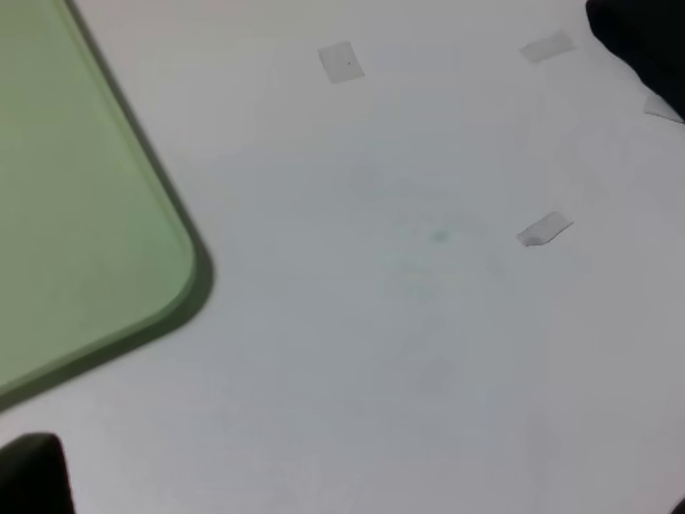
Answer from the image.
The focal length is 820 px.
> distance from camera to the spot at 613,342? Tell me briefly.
Looks like 386 millimetres.
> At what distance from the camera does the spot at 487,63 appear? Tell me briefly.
I'd say 487 millimetres.
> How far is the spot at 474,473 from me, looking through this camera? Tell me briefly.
The depth is 359 millimetres.
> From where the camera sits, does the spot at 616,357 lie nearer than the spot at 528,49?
Yes
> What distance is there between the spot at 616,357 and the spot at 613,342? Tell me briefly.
It comes to 8 millimetres.
